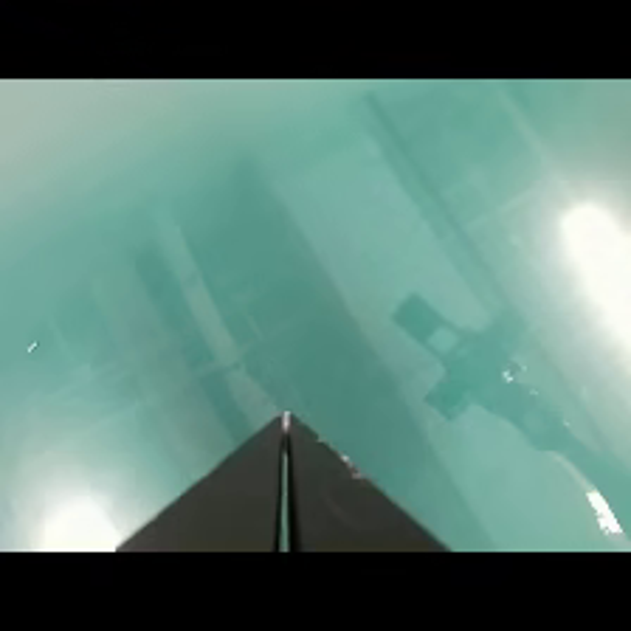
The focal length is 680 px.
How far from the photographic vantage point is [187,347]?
1.466 ft

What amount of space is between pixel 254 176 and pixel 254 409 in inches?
6.70

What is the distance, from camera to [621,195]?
51.4 centimetres

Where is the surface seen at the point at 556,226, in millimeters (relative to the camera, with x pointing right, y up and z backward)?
(194, 74, -499)

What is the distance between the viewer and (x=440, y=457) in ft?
1.45

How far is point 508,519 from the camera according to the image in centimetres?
43.7

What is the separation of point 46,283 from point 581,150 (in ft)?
1.34

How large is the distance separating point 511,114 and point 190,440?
1.135ft

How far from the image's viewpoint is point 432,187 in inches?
19.61

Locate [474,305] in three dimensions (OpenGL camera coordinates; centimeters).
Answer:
(12.7, 1.5, -47.5)

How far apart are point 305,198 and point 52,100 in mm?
198

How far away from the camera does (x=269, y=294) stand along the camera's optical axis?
463mm

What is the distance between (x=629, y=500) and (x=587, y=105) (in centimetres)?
30.3

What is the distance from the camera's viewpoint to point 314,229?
47.9 cm

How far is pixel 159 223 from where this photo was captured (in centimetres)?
47.2

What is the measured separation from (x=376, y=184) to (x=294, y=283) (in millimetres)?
99

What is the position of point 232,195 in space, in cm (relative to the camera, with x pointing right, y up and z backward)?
(-4.4, 9.3, -48.3)

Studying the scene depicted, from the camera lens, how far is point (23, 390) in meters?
0.43
